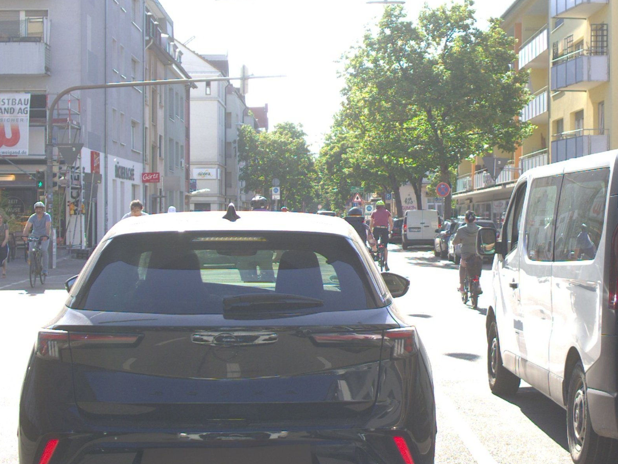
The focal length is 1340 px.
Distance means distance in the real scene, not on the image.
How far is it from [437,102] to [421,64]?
304 centimetres

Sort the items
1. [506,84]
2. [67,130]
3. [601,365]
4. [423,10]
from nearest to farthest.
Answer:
[601,365]
[67,130]
[506,84]
[423,10]

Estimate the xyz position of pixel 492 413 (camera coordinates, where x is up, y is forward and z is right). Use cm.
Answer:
(-141, 1045, 143)

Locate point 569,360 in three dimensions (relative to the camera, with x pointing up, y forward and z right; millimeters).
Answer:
(-825, 8656, 1684)

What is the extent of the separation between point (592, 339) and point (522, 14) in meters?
63.0

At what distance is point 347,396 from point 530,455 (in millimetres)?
3608

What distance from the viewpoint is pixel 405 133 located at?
59.9 metres

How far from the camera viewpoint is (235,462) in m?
5.29

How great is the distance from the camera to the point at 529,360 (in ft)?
33.3

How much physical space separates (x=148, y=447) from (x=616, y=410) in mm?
3050

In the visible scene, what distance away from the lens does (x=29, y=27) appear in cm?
4706

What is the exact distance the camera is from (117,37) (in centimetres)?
5166

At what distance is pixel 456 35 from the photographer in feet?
183

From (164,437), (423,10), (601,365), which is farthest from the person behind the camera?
(423,10)

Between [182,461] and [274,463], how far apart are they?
14.2 inches

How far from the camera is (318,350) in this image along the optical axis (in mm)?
5413

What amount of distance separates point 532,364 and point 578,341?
1.52 metres

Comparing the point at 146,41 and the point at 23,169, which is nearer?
the point at 23,169

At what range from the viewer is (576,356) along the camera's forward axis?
831 centimetres

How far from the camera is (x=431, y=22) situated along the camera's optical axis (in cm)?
5817

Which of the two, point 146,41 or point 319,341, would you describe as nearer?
point 319,341

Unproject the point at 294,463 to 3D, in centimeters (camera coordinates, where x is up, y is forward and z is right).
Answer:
(-91, 530, -6)
